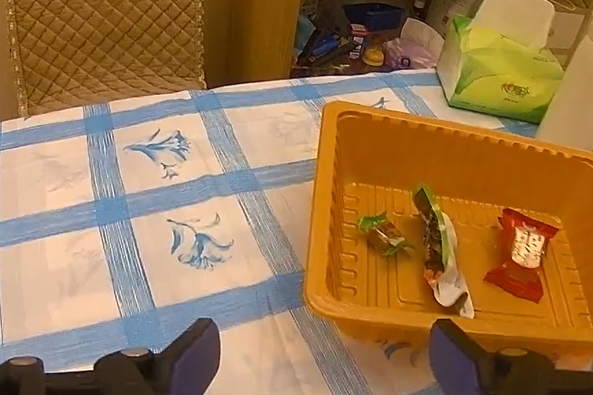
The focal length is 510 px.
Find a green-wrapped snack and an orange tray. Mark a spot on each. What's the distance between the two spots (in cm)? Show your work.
Green-wrapped snack: at (382, 235), depth ≈ 39.6 cm
Orange tray: at (374, 155), depth ≈ 44.0 cm
Gap in the image plane ≈ 6.7 cm
Depth gap = 44.0 - 39.6 = 4.4 cm
Distance = sqrt(gap in the image plane^2 + depth gap^2) = sqrt(6.7^2 + 4.4^2) = 8.0 cm
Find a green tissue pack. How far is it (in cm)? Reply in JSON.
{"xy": [485, 72], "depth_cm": 54.1}
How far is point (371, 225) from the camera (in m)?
0.400
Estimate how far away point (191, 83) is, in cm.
111.5
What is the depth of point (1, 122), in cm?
43.2
